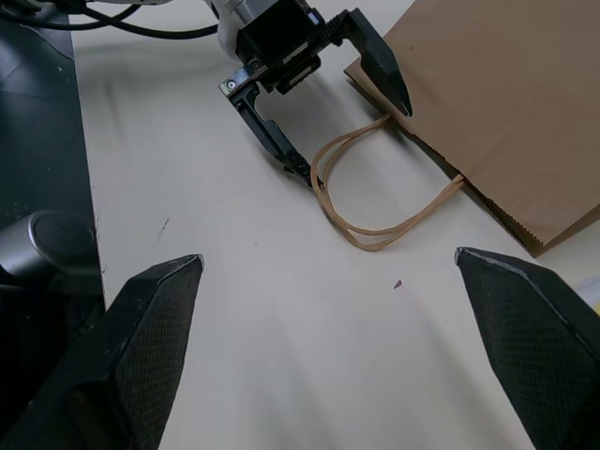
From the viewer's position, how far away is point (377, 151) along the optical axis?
261 millimetres

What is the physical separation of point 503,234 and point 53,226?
1.342 ft

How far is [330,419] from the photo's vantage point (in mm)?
176

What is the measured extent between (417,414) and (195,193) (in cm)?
18.4

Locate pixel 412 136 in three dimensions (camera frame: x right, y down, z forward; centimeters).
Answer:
(8.4, -6.4, 26.7)

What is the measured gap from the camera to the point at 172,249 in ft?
0.756

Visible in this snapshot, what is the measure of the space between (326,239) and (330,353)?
0.225 ft

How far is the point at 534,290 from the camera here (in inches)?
2.76

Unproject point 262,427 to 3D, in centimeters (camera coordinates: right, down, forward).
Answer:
(-1.6, 9.6, 17.5)

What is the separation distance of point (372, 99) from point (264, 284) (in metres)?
0.168

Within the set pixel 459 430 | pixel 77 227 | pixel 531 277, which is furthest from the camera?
pixel 77 227

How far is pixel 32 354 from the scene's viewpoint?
0.318 meters

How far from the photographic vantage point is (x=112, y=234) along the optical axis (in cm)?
23.8

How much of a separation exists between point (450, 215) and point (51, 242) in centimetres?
37.3

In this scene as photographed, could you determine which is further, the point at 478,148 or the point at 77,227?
the point at 77,227

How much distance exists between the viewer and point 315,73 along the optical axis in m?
0.302

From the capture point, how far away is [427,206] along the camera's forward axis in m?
0.233

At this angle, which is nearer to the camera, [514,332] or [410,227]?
[514,332]

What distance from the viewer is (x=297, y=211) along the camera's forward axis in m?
0.239

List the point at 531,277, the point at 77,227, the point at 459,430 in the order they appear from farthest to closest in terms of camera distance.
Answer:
the point at 77,227
the point at 459,430
the point at 531,277

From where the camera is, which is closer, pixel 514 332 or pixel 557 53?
pixel 514 332

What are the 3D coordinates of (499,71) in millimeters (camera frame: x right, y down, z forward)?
(130, -98, 236)

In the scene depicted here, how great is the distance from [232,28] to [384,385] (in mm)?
210
